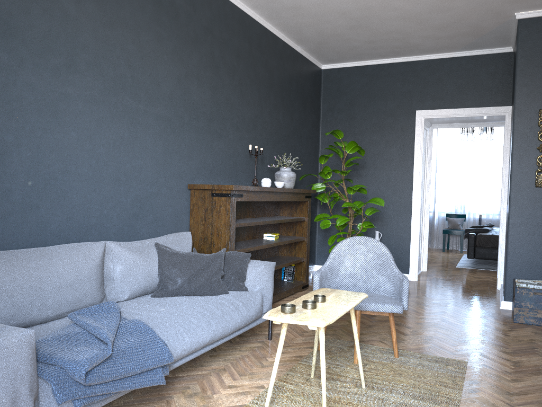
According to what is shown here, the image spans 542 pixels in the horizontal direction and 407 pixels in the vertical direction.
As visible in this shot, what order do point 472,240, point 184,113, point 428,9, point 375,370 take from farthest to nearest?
point 472,240, point 428,9, point 184,113, point 375,370

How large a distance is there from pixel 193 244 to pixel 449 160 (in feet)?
26.1

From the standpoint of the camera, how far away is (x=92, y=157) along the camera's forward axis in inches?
121

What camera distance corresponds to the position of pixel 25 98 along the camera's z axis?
2.62m

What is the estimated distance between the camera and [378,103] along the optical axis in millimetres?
6507

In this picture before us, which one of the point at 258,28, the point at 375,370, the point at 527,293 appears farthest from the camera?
the point at 258,28

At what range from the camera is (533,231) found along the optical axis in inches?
186

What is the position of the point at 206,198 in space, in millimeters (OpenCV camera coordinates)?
(-543, -101, 3960)

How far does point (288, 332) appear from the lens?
149 inches

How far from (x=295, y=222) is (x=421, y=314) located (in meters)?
1.80

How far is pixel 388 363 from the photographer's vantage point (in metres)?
3.13

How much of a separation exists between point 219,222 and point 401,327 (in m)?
1.79

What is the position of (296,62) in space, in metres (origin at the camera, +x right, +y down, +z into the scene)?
(0.32, -1.90, 6.00)

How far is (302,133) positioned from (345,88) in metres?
1.05

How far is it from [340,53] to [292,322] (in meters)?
4.95

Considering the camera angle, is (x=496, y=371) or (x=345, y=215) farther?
(x=345, y=215)

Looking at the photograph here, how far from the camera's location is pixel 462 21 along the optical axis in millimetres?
4986

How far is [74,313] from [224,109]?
274 centimetres

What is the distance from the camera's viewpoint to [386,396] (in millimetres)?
2606

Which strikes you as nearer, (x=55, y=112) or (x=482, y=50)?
(x=55, y=112)

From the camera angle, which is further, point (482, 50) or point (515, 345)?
point (482, 50)

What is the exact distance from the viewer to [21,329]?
171 centimetres

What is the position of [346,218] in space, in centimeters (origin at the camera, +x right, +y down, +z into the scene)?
(88, 8, 550)
